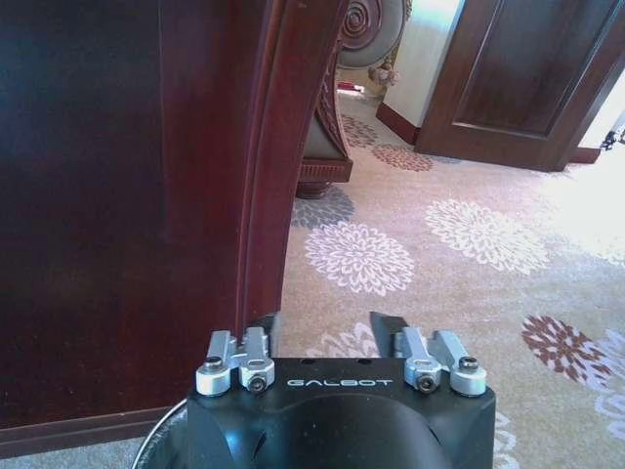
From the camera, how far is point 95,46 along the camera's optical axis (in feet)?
1.107

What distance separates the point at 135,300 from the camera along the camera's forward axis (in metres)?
0.501

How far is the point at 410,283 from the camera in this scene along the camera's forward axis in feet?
3.436

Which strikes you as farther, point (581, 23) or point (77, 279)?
point (581, 23)

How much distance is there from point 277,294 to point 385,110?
191.1 cm

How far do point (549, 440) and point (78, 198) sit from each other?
0.901 m

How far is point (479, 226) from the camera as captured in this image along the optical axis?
1.388 metres

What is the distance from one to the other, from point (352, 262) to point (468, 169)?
42.18 inches

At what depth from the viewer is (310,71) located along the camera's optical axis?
1.272ft

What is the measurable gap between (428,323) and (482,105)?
132.0 cm

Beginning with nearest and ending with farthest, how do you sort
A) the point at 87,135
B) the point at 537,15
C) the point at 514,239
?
1. the point at 87,135
2. the point at 514,239
3. the point at 537,15

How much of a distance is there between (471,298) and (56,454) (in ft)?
3.174

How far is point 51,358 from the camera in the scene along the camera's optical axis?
1.664 feet

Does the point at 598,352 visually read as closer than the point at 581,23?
Yes

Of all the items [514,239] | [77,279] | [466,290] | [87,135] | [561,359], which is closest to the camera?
[87,135]

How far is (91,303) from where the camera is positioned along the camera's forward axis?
484mm

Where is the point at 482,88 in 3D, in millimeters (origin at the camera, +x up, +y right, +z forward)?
(688, 809, 1753)

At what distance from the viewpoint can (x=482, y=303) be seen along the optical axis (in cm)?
103.4

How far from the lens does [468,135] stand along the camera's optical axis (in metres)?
1.869

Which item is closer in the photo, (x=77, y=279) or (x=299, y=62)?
(x=299, y=62)

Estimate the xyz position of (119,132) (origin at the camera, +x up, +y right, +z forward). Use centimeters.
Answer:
(10.6, -19.1, 38.5)

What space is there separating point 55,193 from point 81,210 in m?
0.030

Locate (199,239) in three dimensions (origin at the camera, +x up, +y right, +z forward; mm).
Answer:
(-3, -137, 483)
